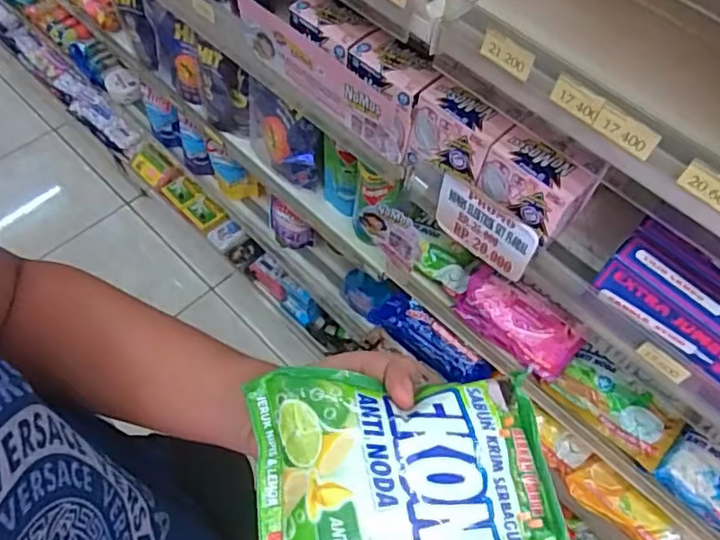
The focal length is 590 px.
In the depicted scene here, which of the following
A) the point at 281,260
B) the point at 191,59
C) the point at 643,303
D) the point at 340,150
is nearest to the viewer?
the point at 643,303

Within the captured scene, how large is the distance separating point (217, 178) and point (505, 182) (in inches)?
35.18

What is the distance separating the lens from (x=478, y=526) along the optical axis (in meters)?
0.288

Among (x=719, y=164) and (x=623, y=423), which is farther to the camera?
(x=623, y=423)

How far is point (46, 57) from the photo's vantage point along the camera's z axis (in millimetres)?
1873

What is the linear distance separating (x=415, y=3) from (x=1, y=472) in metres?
0.525

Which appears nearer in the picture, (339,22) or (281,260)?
(339,22)

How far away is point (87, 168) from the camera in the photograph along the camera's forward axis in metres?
1.977

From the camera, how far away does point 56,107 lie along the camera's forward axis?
2032 millimetres

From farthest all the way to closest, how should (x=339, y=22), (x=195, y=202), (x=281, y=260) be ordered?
(x=195, y=202) → (x=281, y=260) → (x=339, y=22)

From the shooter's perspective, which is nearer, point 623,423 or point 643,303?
point 643,303

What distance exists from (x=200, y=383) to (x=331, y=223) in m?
0.694

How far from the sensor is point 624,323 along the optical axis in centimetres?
63.2

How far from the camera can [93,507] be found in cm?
31.4

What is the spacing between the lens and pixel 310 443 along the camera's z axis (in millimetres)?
297

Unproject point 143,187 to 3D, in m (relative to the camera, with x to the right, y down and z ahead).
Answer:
(-0.672, -0.255, 1.842)

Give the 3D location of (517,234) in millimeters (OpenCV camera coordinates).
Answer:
(172, -38, 646)

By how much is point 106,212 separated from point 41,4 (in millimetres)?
617

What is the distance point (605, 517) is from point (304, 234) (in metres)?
0.744

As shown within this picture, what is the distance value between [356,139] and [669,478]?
0.590m

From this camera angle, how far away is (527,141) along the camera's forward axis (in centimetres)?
62.9

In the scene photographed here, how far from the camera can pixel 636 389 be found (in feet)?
2.575

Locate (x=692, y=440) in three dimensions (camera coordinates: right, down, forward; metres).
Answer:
(0.426, 0.218, 0.756)
